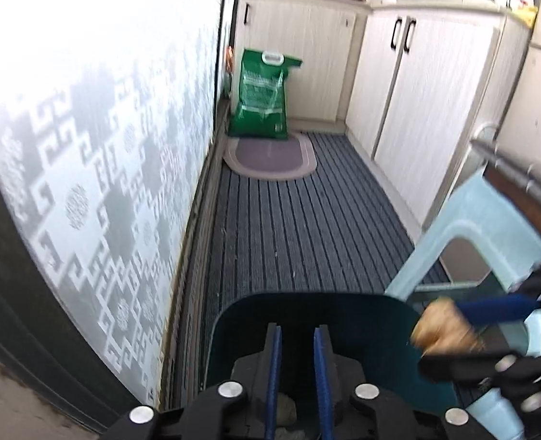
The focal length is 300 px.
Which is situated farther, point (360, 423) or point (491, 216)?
point (491, 216)

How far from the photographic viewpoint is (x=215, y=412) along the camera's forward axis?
0.208 feet

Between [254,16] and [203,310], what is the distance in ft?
3.990

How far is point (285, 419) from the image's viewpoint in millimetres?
393

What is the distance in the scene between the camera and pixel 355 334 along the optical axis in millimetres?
323

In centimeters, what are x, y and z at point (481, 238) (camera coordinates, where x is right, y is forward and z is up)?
(21.2, 24.4, -1.2)

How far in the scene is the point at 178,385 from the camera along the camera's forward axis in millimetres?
362

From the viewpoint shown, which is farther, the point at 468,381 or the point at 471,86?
the point at 471,86

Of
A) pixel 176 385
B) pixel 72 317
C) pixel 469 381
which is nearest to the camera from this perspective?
pixel 469 381

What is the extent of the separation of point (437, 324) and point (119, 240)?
24.9 cm

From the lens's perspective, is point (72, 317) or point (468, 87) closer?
point (72, 317)

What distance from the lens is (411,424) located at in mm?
54

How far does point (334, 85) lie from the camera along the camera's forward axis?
1.323 metres

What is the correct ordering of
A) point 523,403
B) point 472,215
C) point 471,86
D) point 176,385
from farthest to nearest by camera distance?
point 471,86
point 176,385
point 472,215
point 523,403

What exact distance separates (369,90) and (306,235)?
2.454 ft

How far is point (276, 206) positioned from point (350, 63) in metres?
0.872

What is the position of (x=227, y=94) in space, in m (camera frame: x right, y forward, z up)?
(-0.239, 1.473, 0.673)

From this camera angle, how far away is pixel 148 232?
325 millimetres

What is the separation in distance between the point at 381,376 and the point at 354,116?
1.236m

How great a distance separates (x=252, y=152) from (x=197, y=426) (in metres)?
1.187

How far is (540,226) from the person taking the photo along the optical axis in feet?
0.542

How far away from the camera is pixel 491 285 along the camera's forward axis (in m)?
0.476

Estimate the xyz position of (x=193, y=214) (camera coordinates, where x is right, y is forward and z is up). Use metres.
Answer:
(-0.166, 0.624, 0.014)
